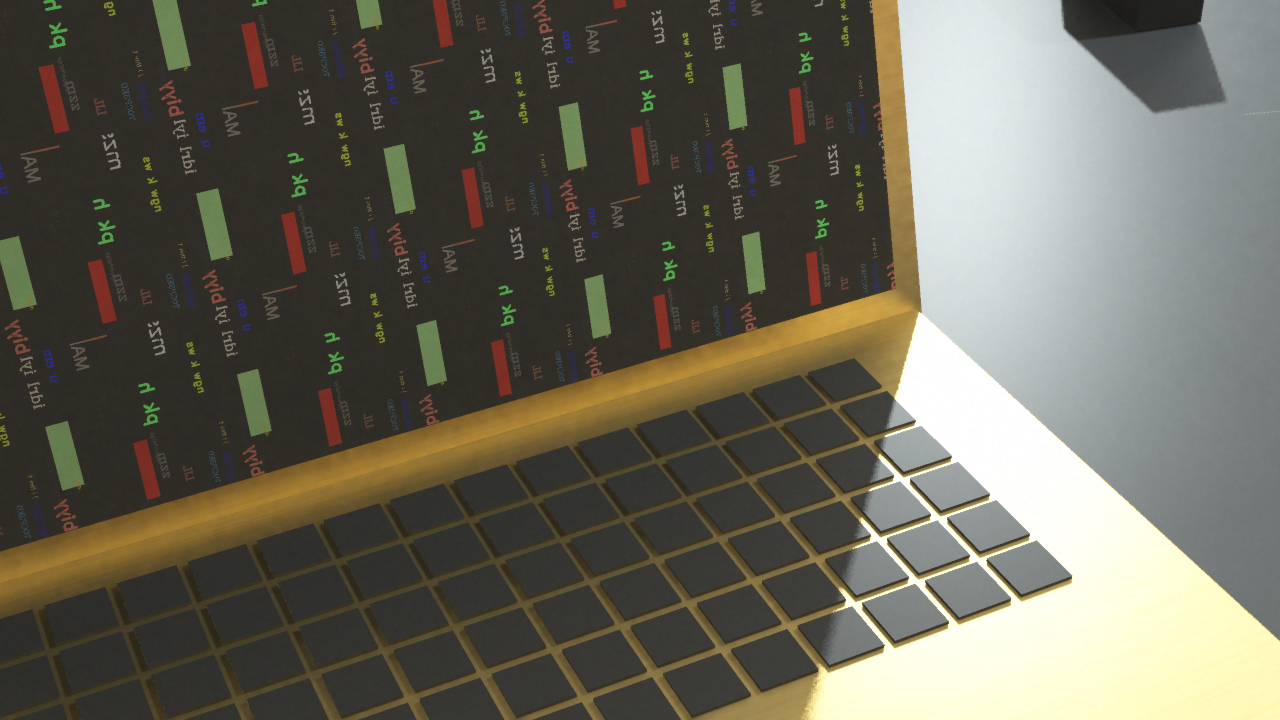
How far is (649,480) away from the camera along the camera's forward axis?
53.4 cm

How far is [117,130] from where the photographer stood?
48.4cm

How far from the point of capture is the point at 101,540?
0.515m

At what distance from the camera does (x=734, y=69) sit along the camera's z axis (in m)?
0.551

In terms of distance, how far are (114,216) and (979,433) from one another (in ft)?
0.810

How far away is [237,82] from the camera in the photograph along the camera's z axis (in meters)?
0.493

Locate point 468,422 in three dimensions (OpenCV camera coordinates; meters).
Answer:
(-0.049, 0.018, 0.550)

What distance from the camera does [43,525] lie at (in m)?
0.507

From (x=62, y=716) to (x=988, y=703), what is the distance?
225 mm

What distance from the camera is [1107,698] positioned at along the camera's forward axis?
18.23 inches

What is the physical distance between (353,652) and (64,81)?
160 millimetres

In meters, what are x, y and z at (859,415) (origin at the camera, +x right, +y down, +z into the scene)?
(0.064, 0.016, 0.557)

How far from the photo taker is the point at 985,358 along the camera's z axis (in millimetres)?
601

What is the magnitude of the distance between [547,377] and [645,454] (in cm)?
3.8

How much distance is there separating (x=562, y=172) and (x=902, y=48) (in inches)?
11.23

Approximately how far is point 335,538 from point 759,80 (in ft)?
0.587

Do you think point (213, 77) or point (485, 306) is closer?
point (213, 77)

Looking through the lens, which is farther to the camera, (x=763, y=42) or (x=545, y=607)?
(x=763, y=42)

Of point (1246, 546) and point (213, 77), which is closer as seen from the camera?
point (213, 77)

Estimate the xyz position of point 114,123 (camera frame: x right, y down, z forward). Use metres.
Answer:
(-0.133, -0.060, 0.483)

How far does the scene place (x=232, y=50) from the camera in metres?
0.490
